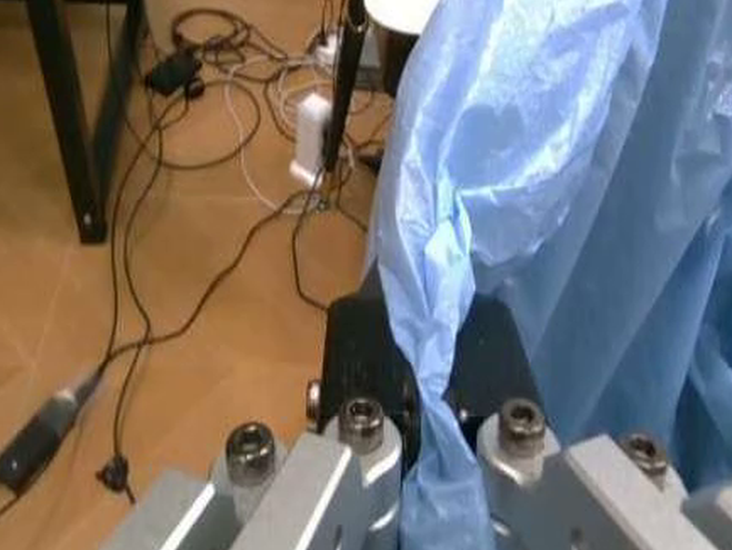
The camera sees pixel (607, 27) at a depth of 0.12 m.
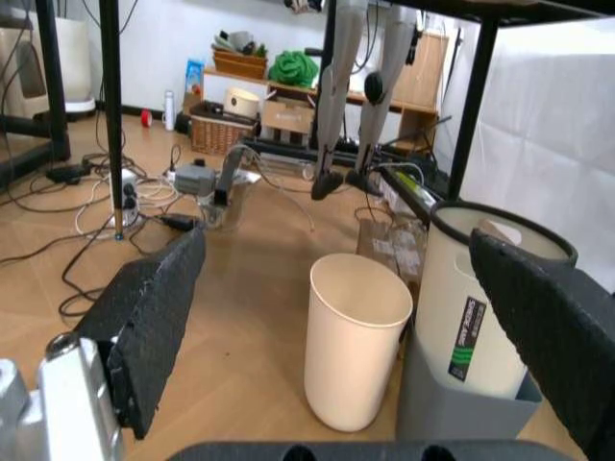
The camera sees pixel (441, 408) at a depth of 0.54 m.
